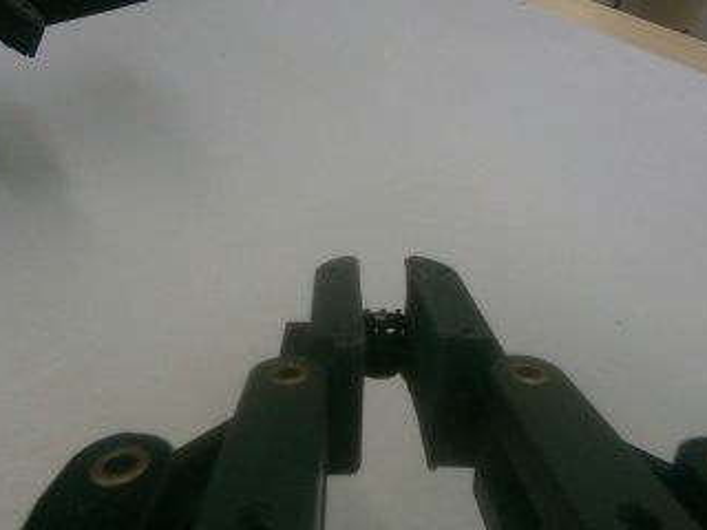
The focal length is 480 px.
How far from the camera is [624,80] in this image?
1.026ft

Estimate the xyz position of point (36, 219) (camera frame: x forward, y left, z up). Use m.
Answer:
(0.234, 0.158, 0.023)

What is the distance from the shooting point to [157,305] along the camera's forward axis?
7.82 inches

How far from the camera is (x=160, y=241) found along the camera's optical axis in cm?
22.3

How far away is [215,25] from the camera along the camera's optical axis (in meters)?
0.379

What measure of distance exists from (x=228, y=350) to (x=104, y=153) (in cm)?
15.9

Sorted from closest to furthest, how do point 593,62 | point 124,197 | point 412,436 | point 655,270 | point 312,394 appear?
point 312,394, point 412,436, point 655,270, point 124,197, point 593,62

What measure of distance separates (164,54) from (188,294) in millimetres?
232

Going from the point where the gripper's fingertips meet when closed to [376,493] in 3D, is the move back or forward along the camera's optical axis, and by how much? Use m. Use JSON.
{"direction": "forward", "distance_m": 0.038}

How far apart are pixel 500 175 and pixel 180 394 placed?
18.5 centimetres

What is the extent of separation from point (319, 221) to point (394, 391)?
0.093 m

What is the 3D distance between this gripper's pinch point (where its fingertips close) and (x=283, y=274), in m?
0.102

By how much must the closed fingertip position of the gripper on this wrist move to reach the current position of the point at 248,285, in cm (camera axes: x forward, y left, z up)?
(9.2, 5.1, -0.3)

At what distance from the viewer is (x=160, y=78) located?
325mm

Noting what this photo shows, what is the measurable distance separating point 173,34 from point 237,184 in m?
0.199

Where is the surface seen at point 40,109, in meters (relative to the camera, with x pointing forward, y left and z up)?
(0.301, 0.201, 0.100)

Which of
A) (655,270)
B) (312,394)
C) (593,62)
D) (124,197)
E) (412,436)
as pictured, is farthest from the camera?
(593,62)

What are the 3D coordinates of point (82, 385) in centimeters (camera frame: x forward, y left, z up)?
(17.5, 10.1, -4.5)

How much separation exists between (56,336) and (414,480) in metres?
0.149

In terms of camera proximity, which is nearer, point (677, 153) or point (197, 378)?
point (197, 378)

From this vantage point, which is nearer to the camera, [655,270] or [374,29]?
[655,270]

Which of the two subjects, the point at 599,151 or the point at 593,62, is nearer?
the point at 599,151

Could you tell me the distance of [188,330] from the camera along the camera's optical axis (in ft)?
0.624

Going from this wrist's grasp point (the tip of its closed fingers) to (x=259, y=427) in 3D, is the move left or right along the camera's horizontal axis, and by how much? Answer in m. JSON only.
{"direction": "left", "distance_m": 0.017}

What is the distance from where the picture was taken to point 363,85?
12.44 inches

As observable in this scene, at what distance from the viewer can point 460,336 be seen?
0.241 feet

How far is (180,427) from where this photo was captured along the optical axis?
164mm
